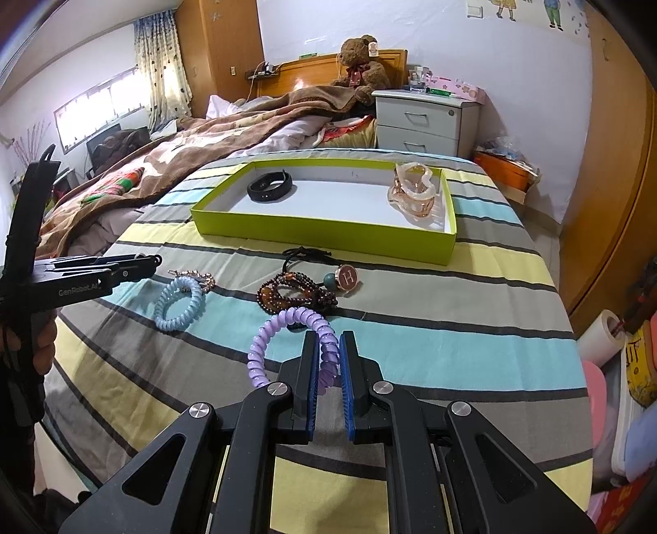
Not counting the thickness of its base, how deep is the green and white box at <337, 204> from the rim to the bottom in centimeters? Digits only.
3
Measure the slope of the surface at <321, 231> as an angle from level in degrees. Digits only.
88
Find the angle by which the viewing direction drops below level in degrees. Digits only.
43
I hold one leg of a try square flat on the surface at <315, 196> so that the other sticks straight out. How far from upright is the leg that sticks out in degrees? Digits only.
1
